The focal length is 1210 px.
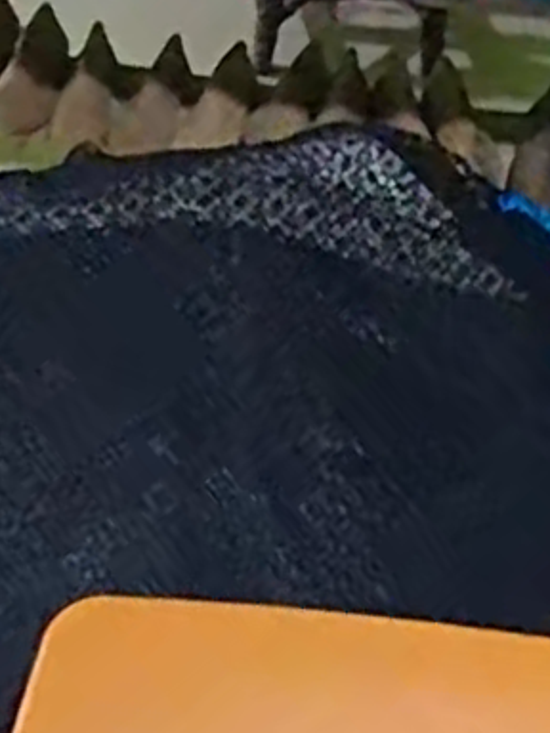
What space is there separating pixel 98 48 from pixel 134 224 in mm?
854

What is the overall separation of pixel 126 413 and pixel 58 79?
0.996m

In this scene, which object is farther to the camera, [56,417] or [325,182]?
[325,182]

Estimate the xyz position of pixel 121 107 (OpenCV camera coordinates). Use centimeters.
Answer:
(-21.0, -35.4, 165.4)

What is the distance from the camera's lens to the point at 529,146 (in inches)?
63.36

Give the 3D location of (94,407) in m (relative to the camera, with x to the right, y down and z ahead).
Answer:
(-0.122, 0.028, 0.816)

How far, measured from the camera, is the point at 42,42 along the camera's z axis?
1650 millimetres

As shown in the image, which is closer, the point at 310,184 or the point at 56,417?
the point at 56,417

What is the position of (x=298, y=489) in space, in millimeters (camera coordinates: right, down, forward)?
(16, 81, 789)

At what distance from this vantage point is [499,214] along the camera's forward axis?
3.552 ft

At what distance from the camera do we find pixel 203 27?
5.409 ft

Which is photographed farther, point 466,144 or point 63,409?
point 466,144

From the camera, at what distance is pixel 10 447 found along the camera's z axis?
0.820 meters

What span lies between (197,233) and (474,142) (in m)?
0.753

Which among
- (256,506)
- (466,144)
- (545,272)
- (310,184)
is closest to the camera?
(256,506)

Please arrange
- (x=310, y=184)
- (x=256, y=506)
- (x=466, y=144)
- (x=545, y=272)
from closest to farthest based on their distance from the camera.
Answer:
(x=256, y=506), (x=310, y=184), (x=545, y=272), (x=466, y=144)

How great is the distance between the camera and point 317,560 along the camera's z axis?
781mm

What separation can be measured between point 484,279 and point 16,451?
38.9cm

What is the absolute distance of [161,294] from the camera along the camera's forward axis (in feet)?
2.780

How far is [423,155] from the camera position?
1.040 m

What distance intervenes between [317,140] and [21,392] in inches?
12.28

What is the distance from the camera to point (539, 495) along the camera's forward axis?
38.10 inches

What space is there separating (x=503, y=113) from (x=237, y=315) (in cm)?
96.2
